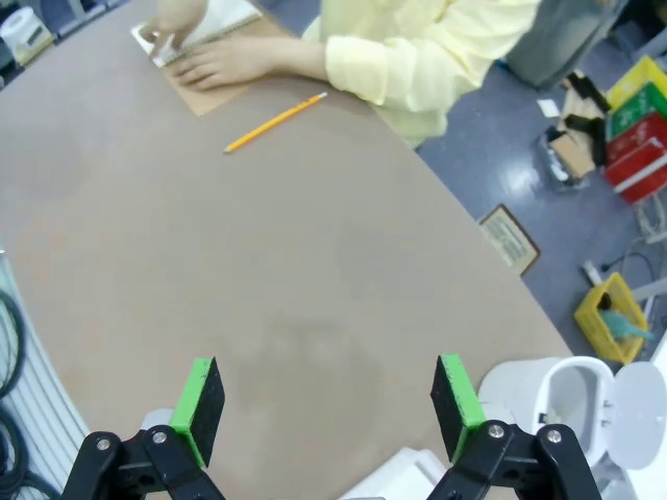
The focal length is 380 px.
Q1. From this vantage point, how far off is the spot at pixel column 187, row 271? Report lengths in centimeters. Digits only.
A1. 45.1

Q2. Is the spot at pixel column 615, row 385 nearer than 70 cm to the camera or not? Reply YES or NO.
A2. YES

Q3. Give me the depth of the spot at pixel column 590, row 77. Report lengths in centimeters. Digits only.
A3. 201.4

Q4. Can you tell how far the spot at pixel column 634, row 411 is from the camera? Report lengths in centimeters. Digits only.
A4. 28.7

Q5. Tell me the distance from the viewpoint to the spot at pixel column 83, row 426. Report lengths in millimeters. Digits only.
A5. 497

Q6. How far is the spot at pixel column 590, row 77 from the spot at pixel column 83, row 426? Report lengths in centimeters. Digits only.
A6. 311.4

